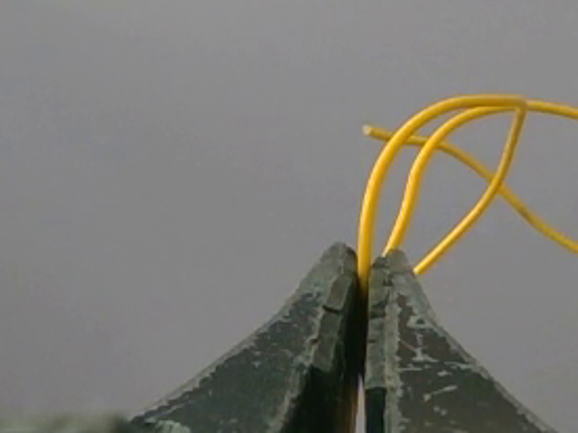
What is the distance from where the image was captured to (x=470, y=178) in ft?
2.208

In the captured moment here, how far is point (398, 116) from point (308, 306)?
1.839 feet

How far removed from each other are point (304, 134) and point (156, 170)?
0.116m

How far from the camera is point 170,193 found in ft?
2.313

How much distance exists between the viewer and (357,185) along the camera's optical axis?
68.6cm

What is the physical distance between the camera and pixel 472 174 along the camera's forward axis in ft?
2.200

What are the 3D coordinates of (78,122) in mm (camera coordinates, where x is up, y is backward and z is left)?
(71, -689, 152)

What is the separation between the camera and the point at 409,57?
64.3 centimetres

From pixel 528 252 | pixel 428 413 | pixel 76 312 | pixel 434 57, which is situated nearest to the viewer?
pixel 428 413

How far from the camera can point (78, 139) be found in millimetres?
694

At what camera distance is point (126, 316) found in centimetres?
75.4

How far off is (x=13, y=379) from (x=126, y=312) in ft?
0.386

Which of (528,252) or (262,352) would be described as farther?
(528,252)

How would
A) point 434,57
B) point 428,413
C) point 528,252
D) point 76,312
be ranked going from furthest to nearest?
point 76,312 > point 528,252 > point 434,57 > point 428,413

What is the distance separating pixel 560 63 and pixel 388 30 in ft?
0.417

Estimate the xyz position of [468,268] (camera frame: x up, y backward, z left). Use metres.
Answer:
(-0.041, -0.705, -0.142)

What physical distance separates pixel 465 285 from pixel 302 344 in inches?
24.77

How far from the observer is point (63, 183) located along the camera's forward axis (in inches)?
27.97

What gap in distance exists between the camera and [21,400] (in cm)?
79.7

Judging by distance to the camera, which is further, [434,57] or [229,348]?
[229,348]

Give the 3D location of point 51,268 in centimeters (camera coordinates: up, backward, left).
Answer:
(-3.9, -74.3, 18.3)

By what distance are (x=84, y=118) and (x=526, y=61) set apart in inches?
12.86

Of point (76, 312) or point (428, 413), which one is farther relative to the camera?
point (76, 312)
